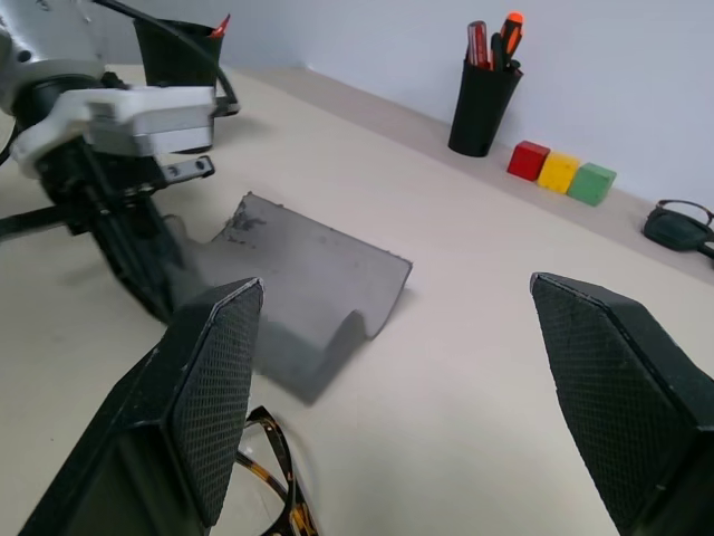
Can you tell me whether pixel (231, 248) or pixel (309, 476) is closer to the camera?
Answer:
pixel (309, 476)
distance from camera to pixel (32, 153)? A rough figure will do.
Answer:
213 mm
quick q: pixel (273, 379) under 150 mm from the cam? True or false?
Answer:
false
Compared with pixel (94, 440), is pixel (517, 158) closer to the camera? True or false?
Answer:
false
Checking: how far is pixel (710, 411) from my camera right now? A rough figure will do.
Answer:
56 mm
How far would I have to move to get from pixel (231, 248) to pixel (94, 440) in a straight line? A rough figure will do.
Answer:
281 mm
